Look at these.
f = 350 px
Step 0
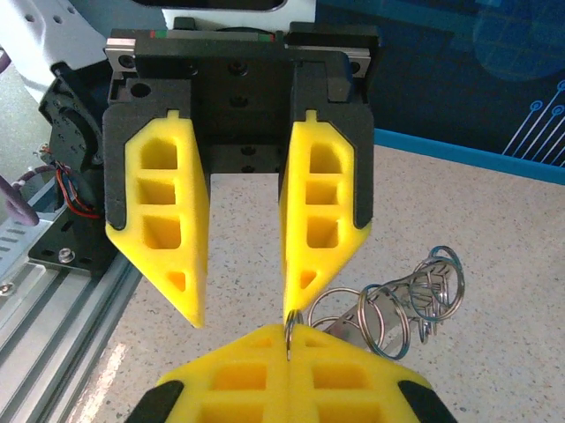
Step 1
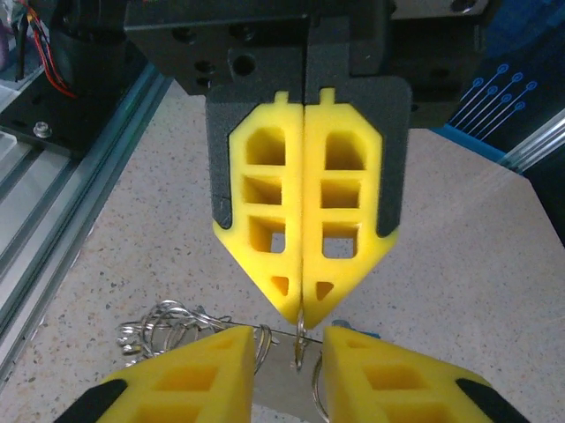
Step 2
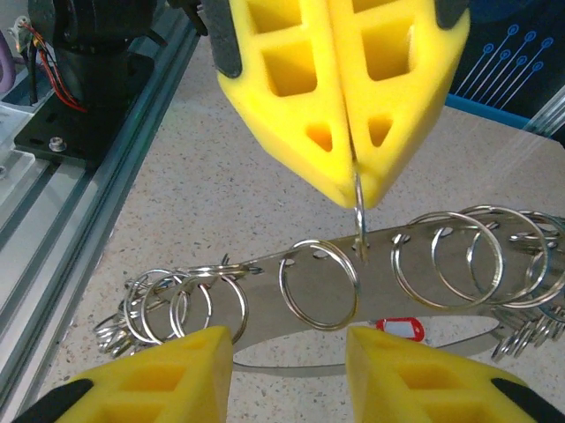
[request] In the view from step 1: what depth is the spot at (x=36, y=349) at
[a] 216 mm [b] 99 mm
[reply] a
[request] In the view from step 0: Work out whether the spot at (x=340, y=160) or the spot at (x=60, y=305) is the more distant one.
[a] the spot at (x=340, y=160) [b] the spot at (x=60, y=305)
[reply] b
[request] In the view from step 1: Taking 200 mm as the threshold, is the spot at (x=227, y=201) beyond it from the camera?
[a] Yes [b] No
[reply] b
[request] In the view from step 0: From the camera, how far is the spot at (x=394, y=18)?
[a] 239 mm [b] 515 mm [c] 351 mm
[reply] b
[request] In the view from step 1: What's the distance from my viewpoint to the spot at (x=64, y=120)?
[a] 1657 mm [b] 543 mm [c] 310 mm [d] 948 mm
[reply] c
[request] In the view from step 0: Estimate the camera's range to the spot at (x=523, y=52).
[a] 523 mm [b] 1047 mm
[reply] a
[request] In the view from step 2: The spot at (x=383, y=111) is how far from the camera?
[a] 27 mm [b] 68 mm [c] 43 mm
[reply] b
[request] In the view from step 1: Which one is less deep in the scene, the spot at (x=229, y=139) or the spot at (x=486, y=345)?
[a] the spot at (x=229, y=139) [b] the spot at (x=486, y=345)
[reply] a
